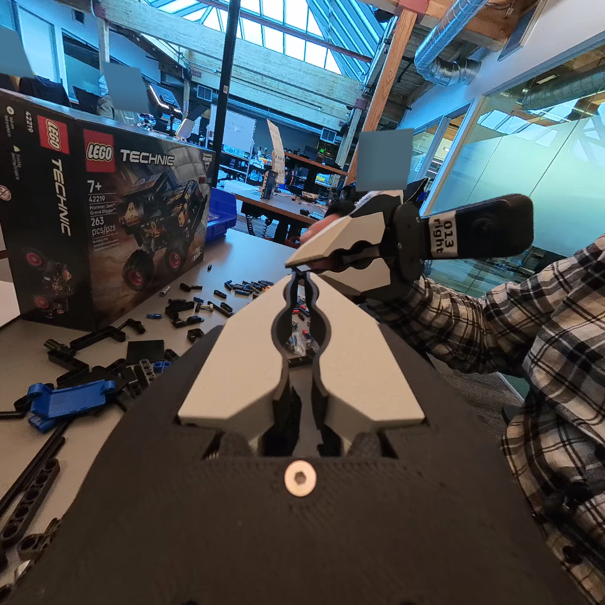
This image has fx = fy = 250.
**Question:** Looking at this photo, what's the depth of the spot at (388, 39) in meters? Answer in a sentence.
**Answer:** The spot at (388, 39) appears at a camera distance of 3.93 metres.

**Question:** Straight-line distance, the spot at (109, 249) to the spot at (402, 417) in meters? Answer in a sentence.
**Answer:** From the spot at (109, 249) to the spot at (402, 417) it is 0.29 metres.

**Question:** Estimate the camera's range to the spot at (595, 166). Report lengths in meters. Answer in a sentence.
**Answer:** The estimated depth of the spot at (595, 166) from the camera is 2.18 metres.

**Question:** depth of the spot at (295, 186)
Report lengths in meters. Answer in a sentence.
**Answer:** The depth of the spot at (295, 186) is 3.27 metres.

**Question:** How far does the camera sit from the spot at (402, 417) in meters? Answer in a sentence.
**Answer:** The range from the camera to the spot at (402, 417) is 0.06 metres.

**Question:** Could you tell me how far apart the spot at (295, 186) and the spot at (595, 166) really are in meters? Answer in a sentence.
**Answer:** The vector from the spot at (295, 186) to the spot at (595, 166) has a length of 2.85 metres.

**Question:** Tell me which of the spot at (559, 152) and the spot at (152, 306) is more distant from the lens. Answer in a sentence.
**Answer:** Of the spot at (559, 152) and the spot at (152, 306), the camera is farther from the spot at (559, 152).

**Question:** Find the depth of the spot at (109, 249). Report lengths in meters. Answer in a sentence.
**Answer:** The spot at (109, 249) is at a depth of 0.25 metres.

